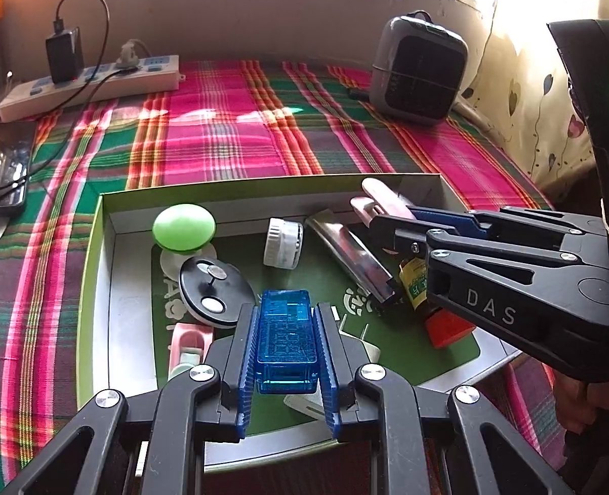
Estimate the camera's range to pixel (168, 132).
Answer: The distance between the lens and pixel (168, 132) is 25.4 centimetres.
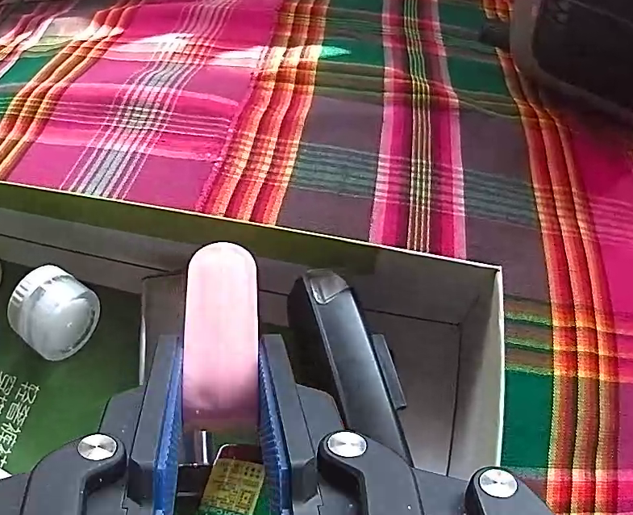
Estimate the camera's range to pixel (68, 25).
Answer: The distance between the lens and pixel (68, 25) is 28.2 centimetres.
